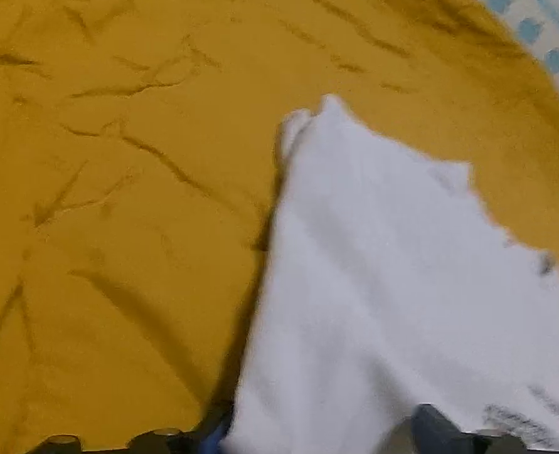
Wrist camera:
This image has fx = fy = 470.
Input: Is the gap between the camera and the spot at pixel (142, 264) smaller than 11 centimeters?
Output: No
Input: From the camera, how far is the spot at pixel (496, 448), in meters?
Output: 0.085 meters
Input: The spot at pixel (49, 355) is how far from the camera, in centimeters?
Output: 12.3 centimeters
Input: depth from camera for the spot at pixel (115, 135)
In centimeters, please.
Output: 20.7 centimeters
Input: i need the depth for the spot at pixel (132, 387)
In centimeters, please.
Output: 13.5 centimeters
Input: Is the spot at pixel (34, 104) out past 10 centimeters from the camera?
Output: Yes
